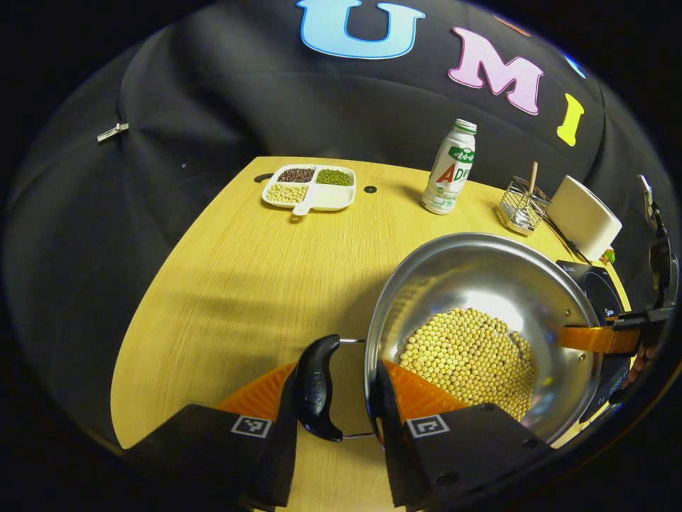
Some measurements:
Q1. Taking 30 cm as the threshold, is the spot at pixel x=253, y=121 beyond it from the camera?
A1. yes

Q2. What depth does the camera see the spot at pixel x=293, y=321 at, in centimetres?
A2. 22.2

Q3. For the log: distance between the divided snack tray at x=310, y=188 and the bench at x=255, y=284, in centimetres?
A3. 22.0

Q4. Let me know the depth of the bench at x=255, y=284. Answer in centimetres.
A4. 25.1

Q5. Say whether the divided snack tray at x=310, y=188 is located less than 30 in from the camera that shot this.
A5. yes

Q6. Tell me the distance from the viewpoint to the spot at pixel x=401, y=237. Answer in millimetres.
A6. 334

